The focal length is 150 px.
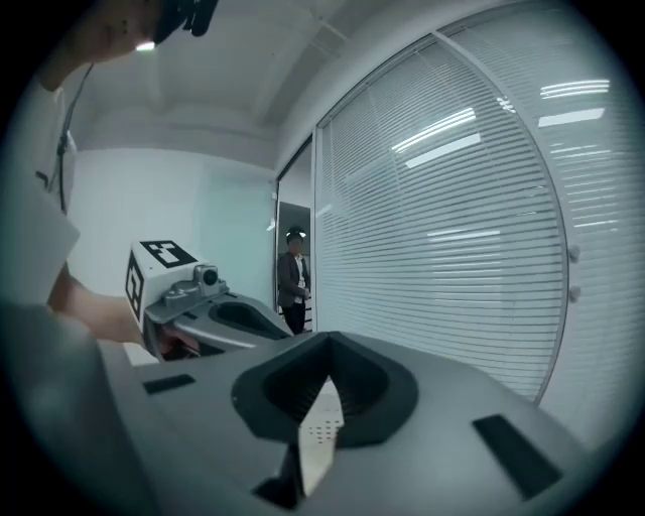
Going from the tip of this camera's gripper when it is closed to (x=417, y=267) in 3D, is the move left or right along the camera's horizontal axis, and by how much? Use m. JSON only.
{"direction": "right", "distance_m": 0.342}

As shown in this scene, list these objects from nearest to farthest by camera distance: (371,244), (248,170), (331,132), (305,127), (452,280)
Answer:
(452,280), (371,244), (331,132), (305,127), (248,170)

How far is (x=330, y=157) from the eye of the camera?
0.939 meters

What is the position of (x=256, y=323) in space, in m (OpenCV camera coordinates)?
(-0.072, 0.071, 0.146)

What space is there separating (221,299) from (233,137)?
7.610 ft

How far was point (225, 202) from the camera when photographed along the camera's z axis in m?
1.447

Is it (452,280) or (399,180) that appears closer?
(452,280)

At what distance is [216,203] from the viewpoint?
1.389 metres

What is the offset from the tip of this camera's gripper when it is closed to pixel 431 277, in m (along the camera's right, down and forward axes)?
(0.372, 0.021, 0.345)

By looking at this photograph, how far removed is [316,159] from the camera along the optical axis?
103.8 centimetres

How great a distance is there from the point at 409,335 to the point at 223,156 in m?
2.319

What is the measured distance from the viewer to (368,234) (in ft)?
2.253

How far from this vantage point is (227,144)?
1446mm

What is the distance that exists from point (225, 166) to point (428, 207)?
200.7 centimetres

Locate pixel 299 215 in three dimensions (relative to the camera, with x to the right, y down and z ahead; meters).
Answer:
(-0.329, -0.550, 1.996)

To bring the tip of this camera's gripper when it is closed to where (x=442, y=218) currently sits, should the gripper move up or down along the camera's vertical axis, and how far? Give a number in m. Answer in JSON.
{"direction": "up", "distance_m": 0.178}

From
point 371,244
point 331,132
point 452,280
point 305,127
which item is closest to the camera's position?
point 452,280

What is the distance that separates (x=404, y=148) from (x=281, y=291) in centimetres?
164.1

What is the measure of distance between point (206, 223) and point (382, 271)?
1.678 meters

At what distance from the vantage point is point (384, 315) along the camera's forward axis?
0.596 m

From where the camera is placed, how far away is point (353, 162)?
0.765m

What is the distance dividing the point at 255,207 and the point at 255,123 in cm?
135.2

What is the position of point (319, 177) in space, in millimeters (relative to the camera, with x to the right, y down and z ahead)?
(-30, -556, 1013)

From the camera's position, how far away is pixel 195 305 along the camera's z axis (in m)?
0.123

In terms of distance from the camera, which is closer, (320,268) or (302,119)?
(320,268)

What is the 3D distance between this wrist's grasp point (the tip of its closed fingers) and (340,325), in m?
0.769

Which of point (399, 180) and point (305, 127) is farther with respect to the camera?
point (305, 127)
